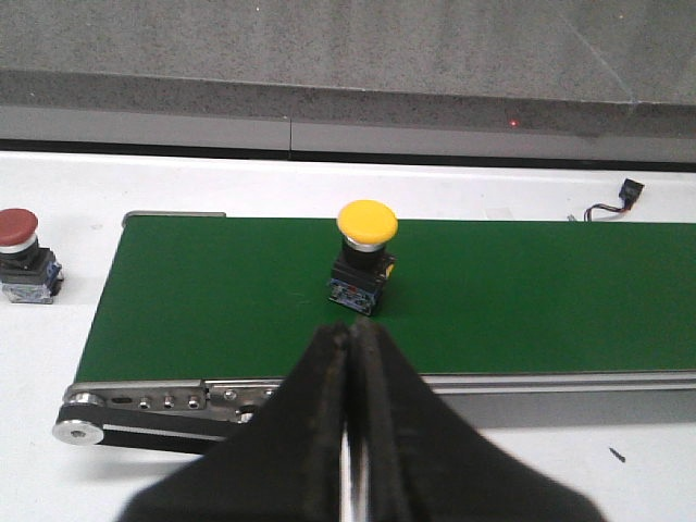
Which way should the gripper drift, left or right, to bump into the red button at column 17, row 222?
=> left
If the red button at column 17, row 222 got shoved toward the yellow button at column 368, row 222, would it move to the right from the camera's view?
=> yes
